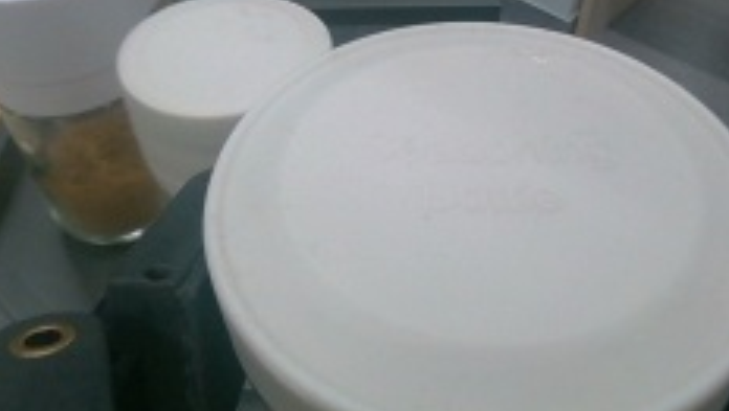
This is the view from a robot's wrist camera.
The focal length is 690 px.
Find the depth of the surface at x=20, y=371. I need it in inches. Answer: around 2.7 in
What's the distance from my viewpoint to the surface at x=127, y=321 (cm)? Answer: around 7.8 cm
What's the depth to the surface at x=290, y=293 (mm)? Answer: around 68 mm
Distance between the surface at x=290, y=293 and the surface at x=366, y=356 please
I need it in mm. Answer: around 10 mm
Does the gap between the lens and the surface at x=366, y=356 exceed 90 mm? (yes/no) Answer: no
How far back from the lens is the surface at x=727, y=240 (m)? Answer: around 0.072 m
